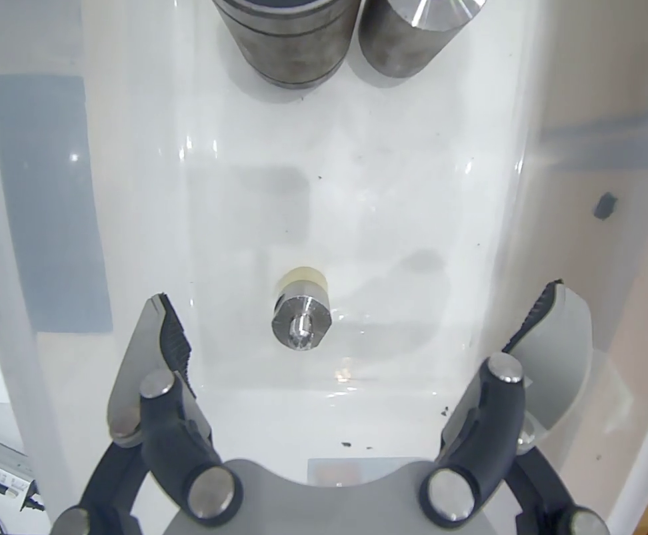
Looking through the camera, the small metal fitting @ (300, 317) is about 12.9 cm away.
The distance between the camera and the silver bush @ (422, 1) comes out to 9.7 cm.
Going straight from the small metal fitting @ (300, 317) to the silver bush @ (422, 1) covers 11.7 cm.
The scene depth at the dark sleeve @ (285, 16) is 8.4 cm.
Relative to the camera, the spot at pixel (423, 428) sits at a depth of 20.3 cm.
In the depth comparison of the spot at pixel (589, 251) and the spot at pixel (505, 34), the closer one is the spot at pixel (589, 251).
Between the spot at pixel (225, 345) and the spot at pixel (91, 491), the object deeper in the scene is the spot at pixel (225, 345).
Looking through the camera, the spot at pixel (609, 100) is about 10.9 cm away.
